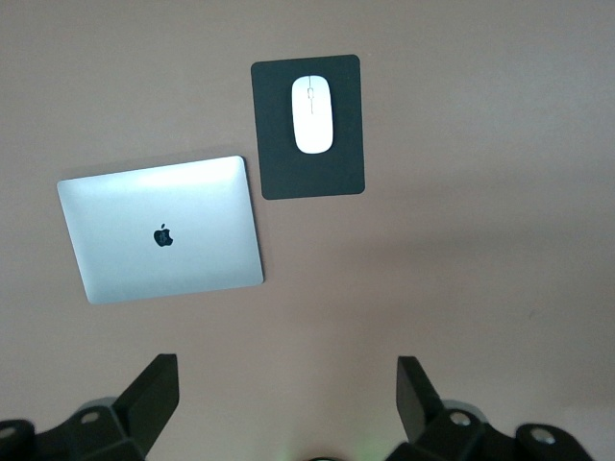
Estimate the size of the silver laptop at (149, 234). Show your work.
Real size ≈ 30.3 cm
Opposite edges: (73, 245), (253, 219)
Size in the image = √((253 − 73)² + (245 − 219)²) = 182 px
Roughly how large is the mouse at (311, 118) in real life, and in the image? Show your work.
Real size ≈ 11.4 cm
Opposite edges: (309, 75), (314, 152)
Size in the image = √((314 − 309)² + (152 − 75)²) = 77 px
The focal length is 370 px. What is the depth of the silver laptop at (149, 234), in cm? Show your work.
Depth = focal length × real size ÷ size in the image = 370 × 30.3 ÷ 182 = 61.6 cm
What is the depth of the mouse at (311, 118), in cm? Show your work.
Depth = focal length × real size ÷ size in the image = 370 × 11.4 ÷ 77 = 54.8 cm
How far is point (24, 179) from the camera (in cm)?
59.4
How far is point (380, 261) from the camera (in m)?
0.62
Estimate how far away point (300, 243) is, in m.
0.61
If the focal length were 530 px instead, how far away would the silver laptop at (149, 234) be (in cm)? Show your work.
Depth = focal length × real size ÷ size in the image = 530 × 30.3 ÷ 182 = 88.2 cm
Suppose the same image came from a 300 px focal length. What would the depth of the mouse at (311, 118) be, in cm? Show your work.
Depth = focal length × real size ÷ size in the image = 300 × 11.4 ÷ 77 = 44.4 cm
